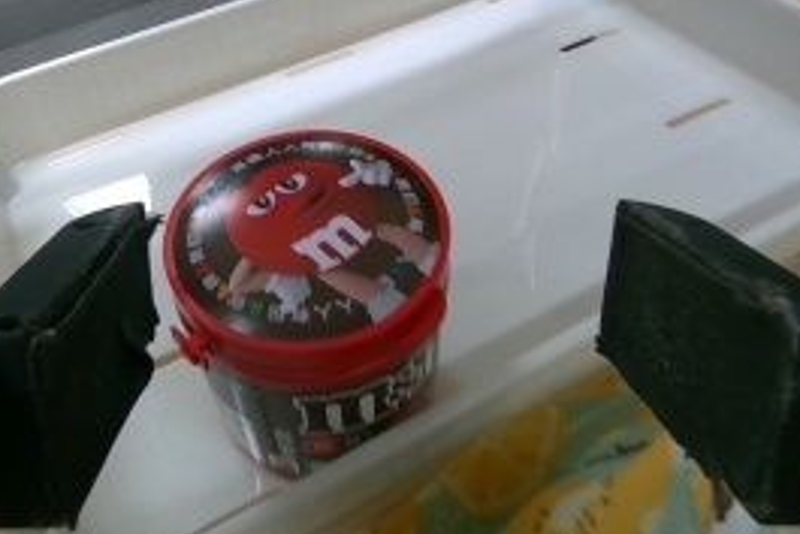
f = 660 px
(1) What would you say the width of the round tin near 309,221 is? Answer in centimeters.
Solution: The true width of the round tin near 309,221 is 6.3cm.
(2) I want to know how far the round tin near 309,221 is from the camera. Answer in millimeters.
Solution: The z-distance from the camera to the round tin near 309,221 is 143mm.
